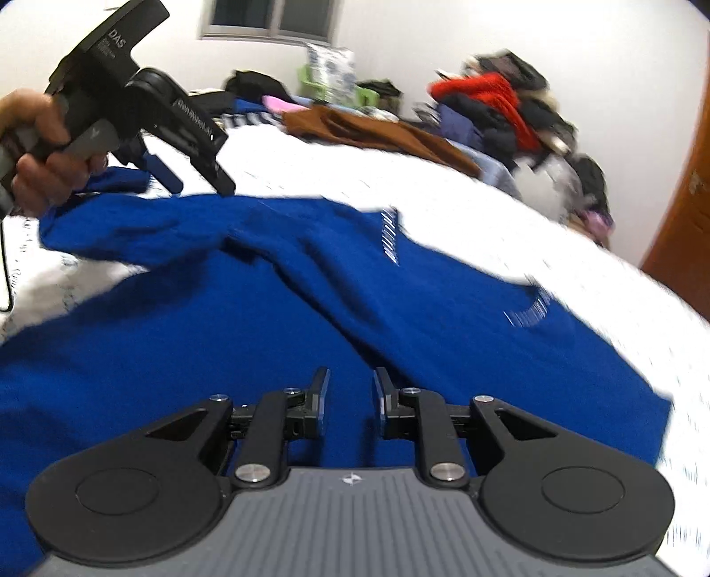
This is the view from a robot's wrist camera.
Query: Say the depth of the point at [436, 62].
(A) 313.3 centimeters (B) 83.3 centimeters (C) 129.5 centimeters (D) 201.5 centimeters
Result: D
Query: Range to the point at [170, 249]?
(A) 12.5 centimeters (B) 6.7 centimeters (C) 23.3 centimeters (D) 43.4 centimeters
Result: C
Query: What's the distance from my viewpoint to the point at [522, 423]?
(A) 7.6 centimeters (B) 2.8 centimeters (C) 12.6 centimeters (D) 4.6 centimeters
Result: A
